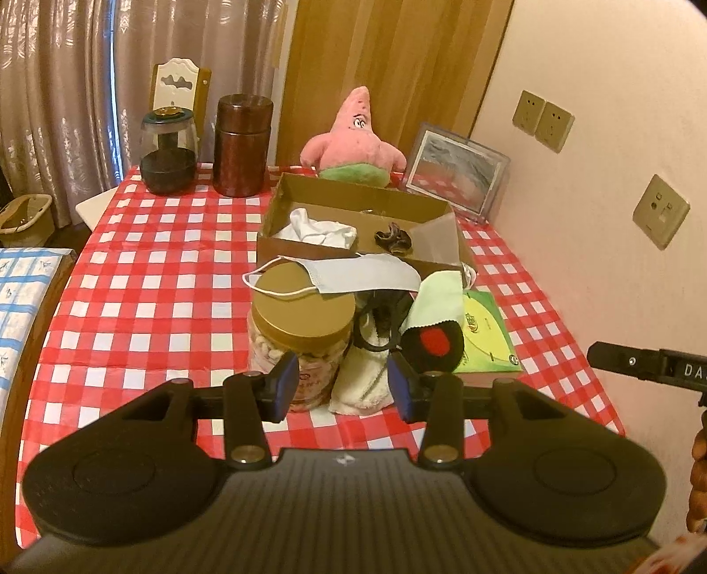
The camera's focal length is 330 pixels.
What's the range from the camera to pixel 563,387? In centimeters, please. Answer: 41.6
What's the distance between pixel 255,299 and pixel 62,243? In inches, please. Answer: 76.0
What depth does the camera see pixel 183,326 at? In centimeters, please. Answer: 39.0
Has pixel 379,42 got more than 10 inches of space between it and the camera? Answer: yes
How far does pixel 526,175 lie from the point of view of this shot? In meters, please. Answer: 0.625
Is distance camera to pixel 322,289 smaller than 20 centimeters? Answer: no
